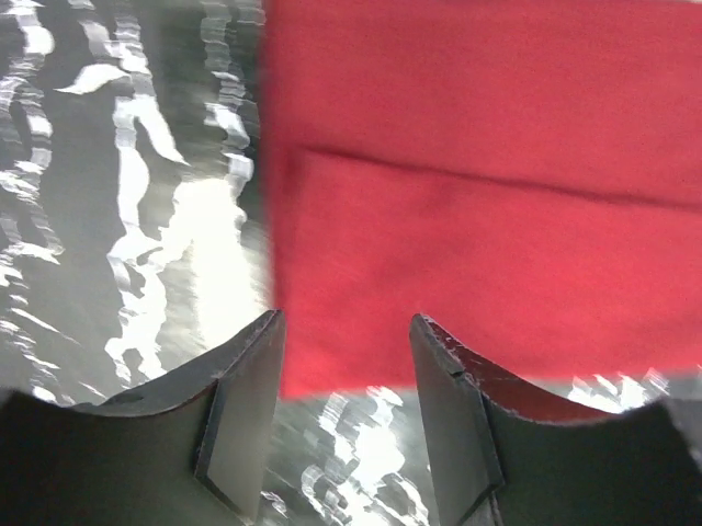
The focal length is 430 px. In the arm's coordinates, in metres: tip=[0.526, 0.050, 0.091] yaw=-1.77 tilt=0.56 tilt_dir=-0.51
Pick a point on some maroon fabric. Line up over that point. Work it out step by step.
Maroon fabric: pixel (484, 163)
Spot straight below the gripper: (321, 257)
Gap right in the image ≈ 0.082 m
Gap up in the image ≈ 0.047 m
Image right, in the arm's axes = (cos(yaw), sin(yaw)) = (cos(-1.77), sin(-1.77)) = (-0.198, -0.980)
Image up, in the arm's axes = (-sin(yaw), cos(yaw)) = (0.980, -0.198)
Move = gap right * image right + gap up * image up = 0.082 * (-0.198, -0.980) + 0.047 * (0.980, -0.198) = (0.030, -0.090) m
Goal = tip + move = (0.526, 0.050) + (0.030, -0.090) = (0.556, -0.040) m
Length of the move = sqrt(0.030^2 + (-0.090)^2) = 0.095 m
Already lined up (within 0.02 m)? 0.095 >= 0.02, so no
